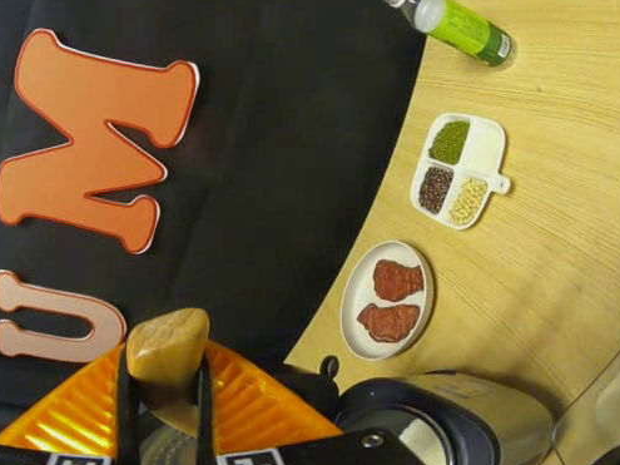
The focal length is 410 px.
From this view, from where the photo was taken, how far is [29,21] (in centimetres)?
42.9

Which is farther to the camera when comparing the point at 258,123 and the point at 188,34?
the point at 258,123

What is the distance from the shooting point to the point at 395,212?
731 millimetres

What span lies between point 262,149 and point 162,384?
1.974ft

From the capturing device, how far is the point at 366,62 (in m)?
0.662

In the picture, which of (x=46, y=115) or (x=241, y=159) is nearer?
(x=46, y=115)

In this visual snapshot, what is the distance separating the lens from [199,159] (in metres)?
0.640

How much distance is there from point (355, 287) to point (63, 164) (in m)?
0.578

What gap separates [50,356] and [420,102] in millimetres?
982

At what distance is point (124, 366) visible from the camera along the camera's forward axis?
0.108 meters

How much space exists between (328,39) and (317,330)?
0.653m

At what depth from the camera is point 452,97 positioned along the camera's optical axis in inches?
23.93

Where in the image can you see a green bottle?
(455, 25)

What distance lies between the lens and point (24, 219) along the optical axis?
58.1 centimetres

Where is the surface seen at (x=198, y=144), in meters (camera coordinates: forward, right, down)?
(0.627, -0.181, -0.163)

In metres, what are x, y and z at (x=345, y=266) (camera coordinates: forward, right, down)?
(0.841, 0.076, 0.080)

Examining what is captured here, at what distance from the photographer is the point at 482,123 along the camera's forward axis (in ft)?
1.727

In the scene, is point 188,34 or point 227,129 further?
point 227,129
